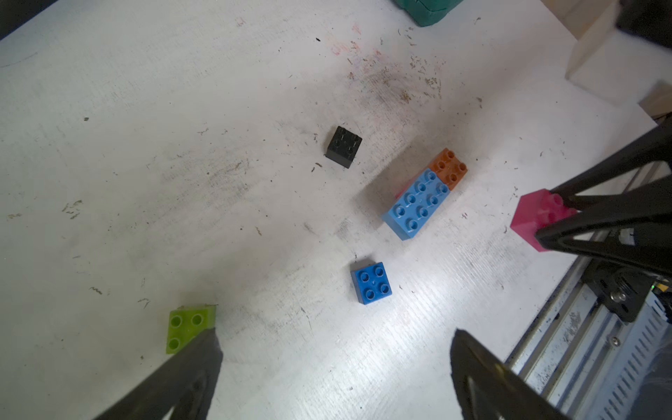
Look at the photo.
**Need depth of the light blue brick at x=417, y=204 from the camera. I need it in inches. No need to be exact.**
around 9 in

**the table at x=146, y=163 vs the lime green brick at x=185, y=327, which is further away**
the table

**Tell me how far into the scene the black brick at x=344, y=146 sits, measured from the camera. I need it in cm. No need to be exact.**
around 26 cm

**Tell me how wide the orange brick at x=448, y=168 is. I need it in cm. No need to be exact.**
around 3 cm

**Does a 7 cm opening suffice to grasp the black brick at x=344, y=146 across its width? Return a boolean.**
true

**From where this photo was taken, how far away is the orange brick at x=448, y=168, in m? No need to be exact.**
around 0.23 m

